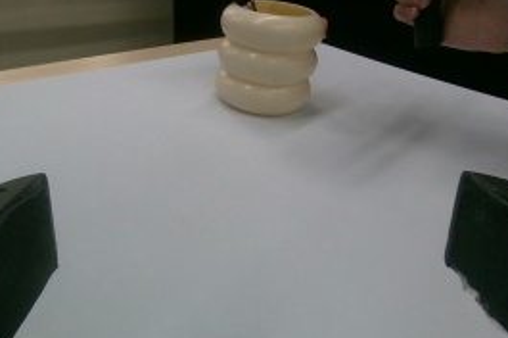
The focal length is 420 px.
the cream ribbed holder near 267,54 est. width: 10 centimetres
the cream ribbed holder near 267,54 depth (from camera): 39 centimetres
